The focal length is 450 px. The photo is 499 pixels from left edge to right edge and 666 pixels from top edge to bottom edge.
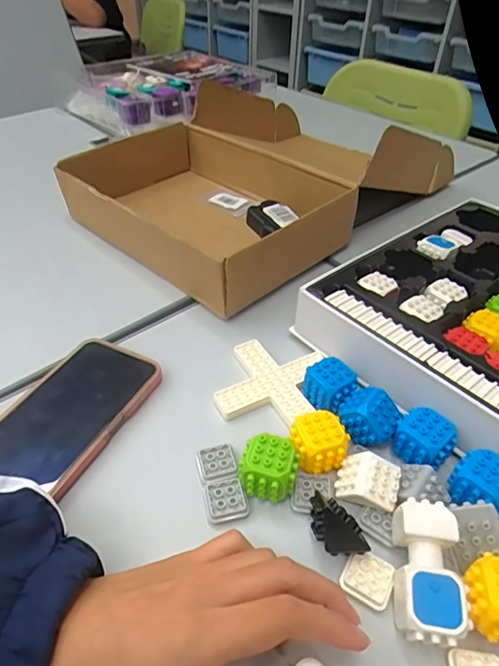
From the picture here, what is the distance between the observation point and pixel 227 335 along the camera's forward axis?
1.426ft

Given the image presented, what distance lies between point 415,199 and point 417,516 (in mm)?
493

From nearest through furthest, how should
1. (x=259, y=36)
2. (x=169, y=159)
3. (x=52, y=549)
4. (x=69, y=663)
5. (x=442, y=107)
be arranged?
(x=69, y=663) < (x=52, y=549) < (x=169, y=159) < (x=442, y=107) < (x=259, y=36)

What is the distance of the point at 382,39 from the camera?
176.4 centimetres

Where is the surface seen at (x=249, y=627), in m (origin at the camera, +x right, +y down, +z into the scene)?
(0.000, 0.128, 0.198)

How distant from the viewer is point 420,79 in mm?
986

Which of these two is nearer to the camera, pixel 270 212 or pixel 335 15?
pixel 270 212

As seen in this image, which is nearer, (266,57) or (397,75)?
(397,75)

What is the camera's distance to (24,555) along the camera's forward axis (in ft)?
0.782

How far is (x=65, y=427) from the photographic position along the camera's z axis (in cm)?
33.1

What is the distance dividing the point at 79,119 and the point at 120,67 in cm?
12.8

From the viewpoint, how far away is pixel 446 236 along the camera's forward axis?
1.555ft

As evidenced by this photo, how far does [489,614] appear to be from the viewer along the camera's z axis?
0.228 m

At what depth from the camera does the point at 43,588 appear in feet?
0.732

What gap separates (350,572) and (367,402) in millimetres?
109

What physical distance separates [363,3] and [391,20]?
0.442 feet

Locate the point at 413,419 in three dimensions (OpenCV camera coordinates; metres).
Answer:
(0.115, 0.060, 0.320)

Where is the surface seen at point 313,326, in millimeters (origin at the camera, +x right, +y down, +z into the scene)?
(57, -5, 407)

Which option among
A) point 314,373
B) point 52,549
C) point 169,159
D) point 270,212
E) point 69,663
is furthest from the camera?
point 169,159

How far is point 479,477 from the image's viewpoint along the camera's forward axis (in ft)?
0.947

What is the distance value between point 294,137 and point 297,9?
1.498m

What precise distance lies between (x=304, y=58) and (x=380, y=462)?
7.133ft
